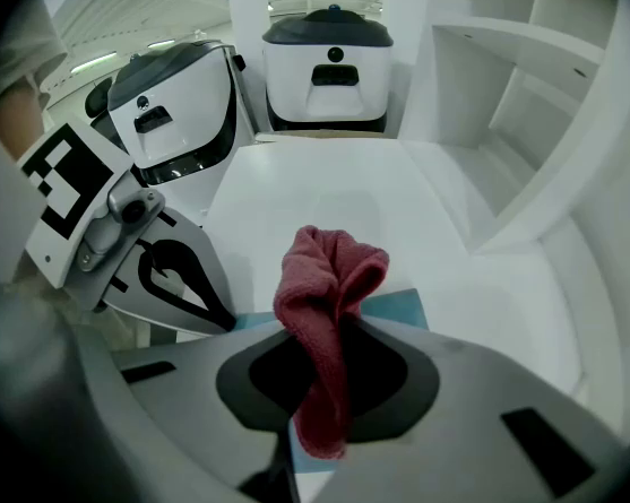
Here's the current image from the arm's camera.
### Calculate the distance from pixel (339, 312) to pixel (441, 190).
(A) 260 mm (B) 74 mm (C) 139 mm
(A) 260 mm

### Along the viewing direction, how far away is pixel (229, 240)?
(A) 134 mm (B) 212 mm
(B) 212 mm

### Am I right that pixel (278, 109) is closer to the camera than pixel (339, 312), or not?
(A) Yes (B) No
(B) No

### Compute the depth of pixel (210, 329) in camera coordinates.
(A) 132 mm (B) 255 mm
(A) 132 mm

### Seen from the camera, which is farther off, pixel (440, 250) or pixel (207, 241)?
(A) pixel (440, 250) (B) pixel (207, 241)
(A) pixel (440, 250)

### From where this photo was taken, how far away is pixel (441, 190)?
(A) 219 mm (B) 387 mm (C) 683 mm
(A) 219 mm

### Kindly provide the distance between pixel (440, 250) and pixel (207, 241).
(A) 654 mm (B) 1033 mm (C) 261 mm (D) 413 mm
(C) 261 mm

